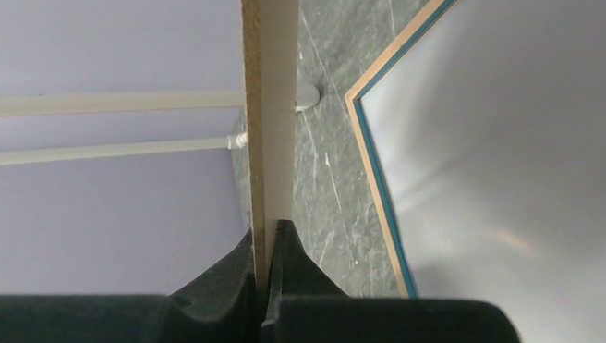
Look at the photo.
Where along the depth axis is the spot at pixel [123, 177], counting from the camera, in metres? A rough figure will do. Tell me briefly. The camera is separated from the spot at pixel [123, 177] by 1.01 metres.
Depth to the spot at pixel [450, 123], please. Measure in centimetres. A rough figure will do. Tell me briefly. The camera is separated from the spot at pixel [450, 123] by 40 centimetres.
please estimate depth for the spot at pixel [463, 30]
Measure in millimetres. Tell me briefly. The distance between the lens and the spot at pixel [463, 30] is 380 millimetres.
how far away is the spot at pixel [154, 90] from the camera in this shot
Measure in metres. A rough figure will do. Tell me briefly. The depth of the spot at pixel [154, 90] is 0.85 metres.
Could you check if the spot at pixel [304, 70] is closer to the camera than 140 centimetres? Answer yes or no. Yes
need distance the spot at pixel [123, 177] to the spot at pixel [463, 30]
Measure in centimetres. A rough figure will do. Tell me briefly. The distance from the spot at pixel [123, 177] to the spot at pixel [463, 30] is 89 centimetres.
